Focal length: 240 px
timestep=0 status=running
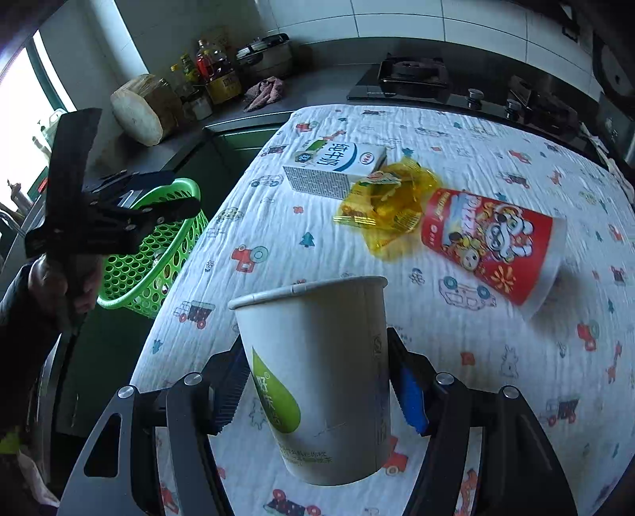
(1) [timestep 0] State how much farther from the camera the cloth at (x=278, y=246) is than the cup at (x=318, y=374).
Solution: About 18.6 cm
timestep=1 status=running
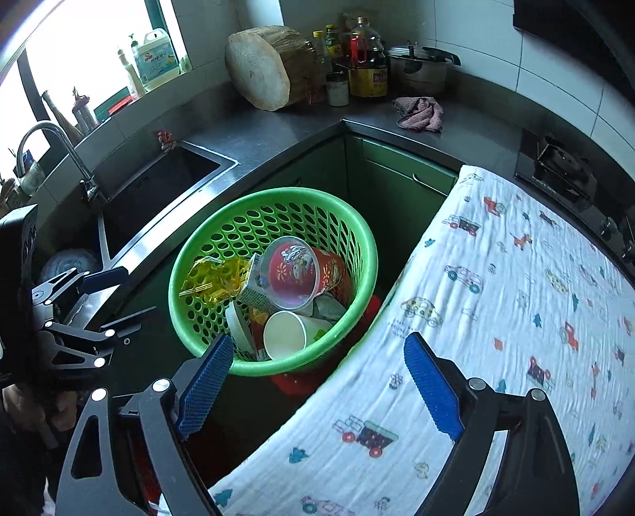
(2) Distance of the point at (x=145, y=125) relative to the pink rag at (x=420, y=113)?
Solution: About 83.9 cm
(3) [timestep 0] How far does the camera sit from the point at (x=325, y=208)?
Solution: About 27.1 cm
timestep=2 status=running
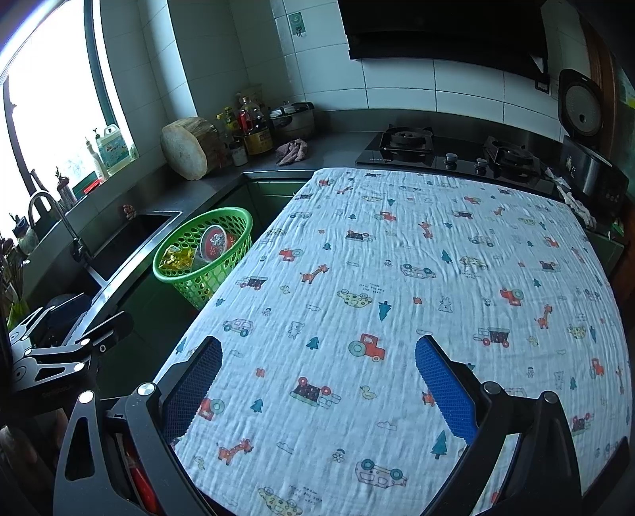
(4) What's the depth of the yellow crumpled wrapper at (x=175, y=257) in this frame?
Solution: About 50.8 cm
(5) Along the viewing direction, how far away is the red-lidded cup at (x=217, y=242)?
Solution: About 56.3 cm
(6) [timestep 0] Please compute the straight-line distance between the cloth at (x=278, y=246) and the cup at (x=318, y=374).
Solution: About 19.9 cm
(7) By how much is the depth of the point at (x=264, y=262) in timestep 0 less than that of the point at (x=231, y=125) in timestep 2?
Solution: 70.1 cm
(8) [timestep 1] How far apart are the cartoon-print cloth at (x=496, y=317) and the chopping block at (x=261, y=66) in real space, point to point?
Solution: About 76.8 cm
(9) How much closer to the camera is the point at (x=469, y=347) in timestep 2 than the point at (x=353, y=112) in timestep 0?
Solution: 14.5 cm
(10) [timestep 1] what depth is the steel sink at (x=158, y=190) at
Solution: About 64.7 cm
